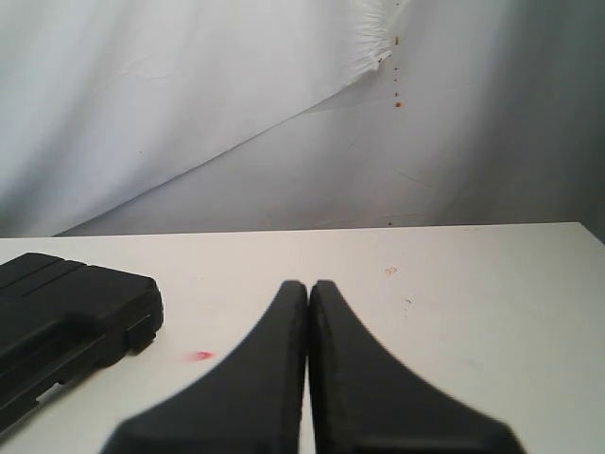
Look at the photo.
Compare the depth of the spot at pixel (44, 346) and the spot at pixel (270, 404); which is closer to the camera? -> spot at pixel (270, 404)
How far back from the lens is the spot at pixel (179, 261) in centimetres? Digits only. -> 63.9
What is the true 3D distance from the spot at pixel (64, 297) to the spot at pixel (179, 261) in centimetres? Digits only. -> 18.8
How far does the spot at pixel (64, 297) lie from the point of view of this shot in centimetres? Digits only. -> 46.4
